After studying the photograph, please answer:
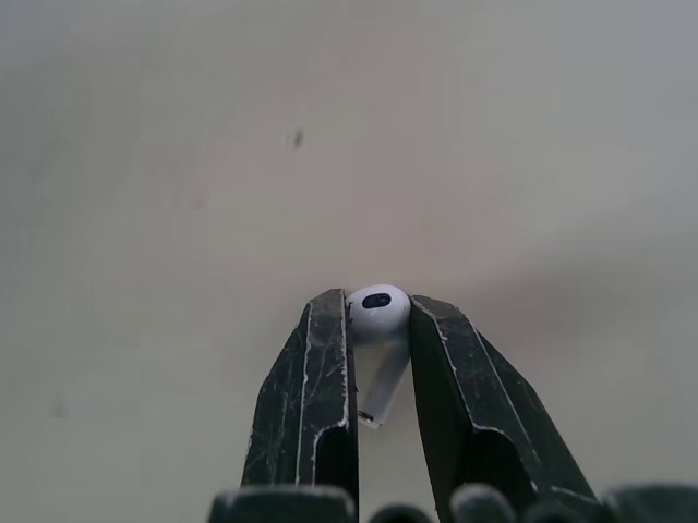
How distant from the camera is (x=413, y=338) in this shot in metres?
0.090

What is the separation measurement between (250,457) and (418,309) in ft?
0.148

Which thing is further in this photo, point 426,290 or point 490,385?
point 426,290

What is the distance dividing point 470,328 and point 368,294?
2.6 centimetres

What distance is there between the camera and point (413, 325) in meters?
0.090

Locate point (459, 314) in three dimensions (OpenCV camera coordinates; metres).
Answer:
(0.020, 0.010, 0.082)

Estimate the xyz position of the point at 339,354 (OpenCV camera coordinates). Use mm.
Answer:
(-2, 15, 69)

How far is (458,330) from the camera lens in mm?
76

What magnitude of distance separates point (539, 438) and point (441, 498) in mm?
22

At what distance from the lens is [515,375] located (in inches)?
2.68

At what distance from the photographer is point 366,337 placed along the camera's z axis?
95mm

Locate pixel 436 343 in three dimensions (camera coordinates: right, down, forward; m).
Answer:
(0.015, 0.014, 0.076)

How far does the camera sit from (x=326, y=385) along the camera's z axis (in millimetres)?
63

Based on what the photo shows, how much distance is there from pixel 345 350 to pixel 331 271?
0.119ft

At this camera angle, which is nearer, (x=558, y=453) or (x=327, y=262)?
(x=558, y=453)

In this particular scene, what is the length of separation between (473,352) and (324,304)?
0.099 feet

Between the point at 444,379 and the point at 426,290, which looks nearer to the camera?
the point at 444,379

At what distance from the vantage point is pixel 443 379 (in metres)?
0.070

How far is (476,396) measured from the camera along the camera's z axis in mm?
63

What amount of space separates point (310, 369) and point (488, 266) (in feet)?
0.178

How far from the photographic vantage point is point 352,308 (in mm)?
94
